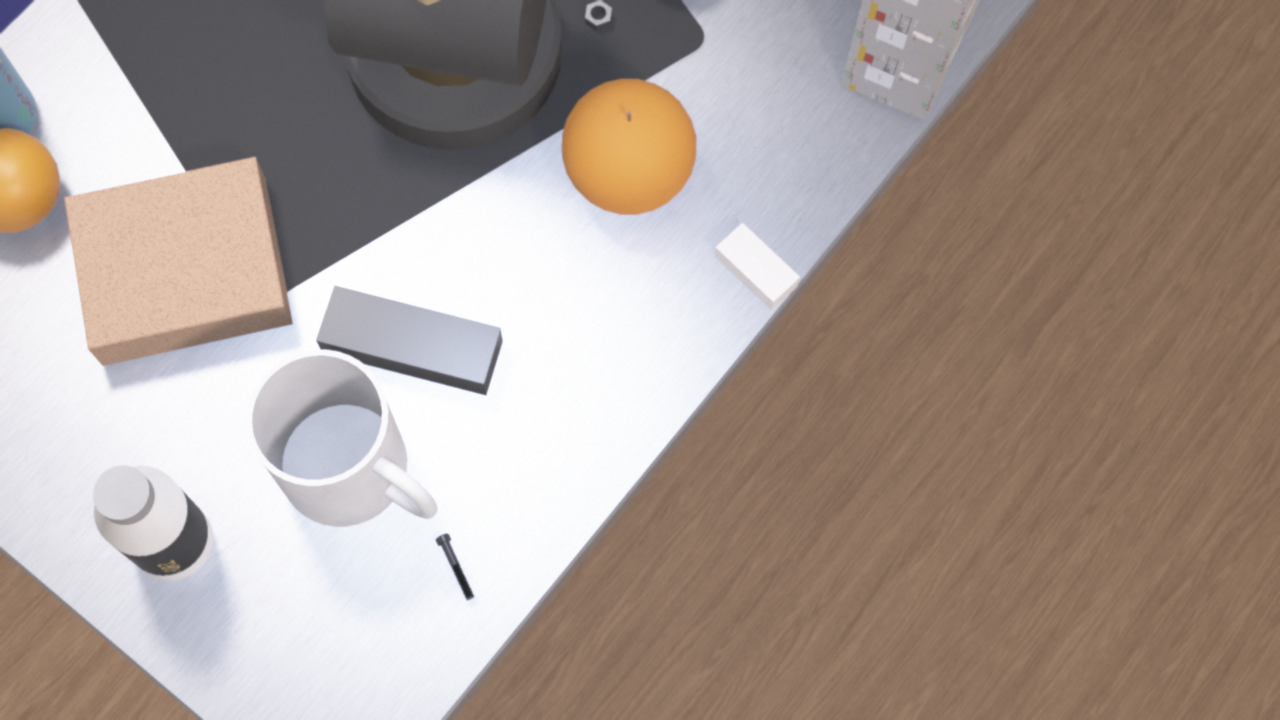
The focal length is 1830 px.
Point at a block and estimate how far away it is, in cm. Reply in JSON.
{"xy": [411, 339], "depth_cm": 110.7}
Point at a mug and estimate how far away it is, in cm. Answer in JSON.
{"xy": [330, 436], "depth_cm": 111.0}
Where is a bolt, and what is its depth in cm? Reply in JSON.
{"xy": [455, 564], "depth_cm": 108.3}
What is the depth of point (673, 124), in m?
1.104
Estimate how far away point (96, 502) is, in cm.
97.8
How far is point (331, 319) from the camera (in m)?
1.110
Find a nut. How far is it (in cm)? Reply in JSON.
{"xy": [598, 8], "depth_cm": 120.0}
